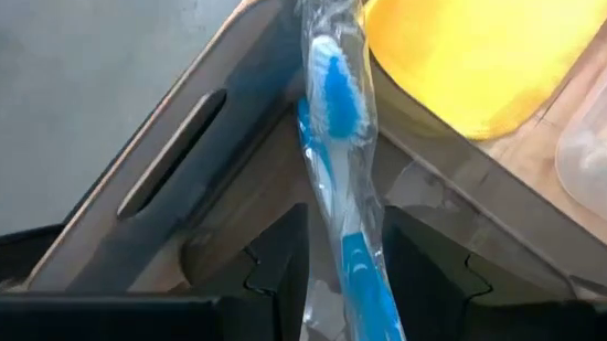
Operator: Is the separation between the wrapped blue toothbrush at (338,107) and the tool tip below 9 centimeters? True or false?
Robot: true
